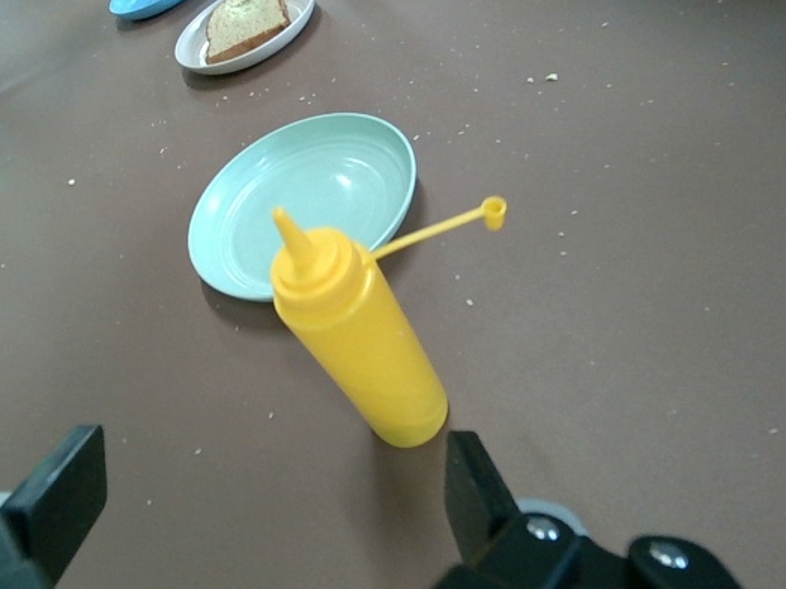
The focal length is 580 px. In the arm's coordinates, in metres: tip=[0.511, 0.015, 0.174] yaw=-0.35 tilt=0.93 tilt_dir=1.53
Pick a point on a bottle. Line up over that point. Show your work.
Bottle: pixel (334, 296)
Spot straight below the gripper: (435, 577)
Offset right in the picture ≈ 0.006 m (measured parallel to the ground, though from here the point appears left of the landing spot)
Offset up in the picture ≈ 0.070 m
Picture right, in the arm's axes = (cos(yaw), sin(yaw)) = (cos(-0.35), sin(-0.35)) = (0.939, -0.343)
Picture up, in the arm's axes = (-sin(yaw), cos(yaw)) = (0.343, 0.939)
Move = offset right × picture right + offset up × picture up = 0.006 × (0.939, -0.343) + 0.070 × (0.343, 0.939) = (0.030, 0.064) m
Goal = tip + move = (0.511, 0.015) + (0.030, 0.064) = (0.541, 0.079) m
Distance to move = √(0.030² + 0.064²) = 0.071 m
Lined up already (within 0.02 m)? 0.071 ≥ 0.02, so no
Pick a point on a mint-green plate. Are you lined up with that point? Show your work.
Mint-green plate: pixel (340, 169)
Spot straight below the gripper: (435, 577)
Offset right in the picture ≈ -0.033 m
Offset up in the picture ≈ 0.313 m
Picture right, in the arm's axes = (cos(yaw), sin(yaw)) = (cos(-0.35), sin(-0.35)) = (0.939, -0.343)
Picture up, in the arm's axes = (-sin(yaw), cos(yaw)) = (0.343, 0.939)
Move = offset right × picture right + offset up × picture up = -0.033 × (0.939, -0.343) + 0.313 × (0.343, 0.939) = (0.076, 0.305) m
Goal = tip + move = (0.511, 0.015) + (0.076, 0.305) = (0.587, 0.320) m
Distance to move = √(0.076² + 0.305²) = 0.314 m
Lined up (within 0.02 m)? 0.314 ≥ 0.02, so no
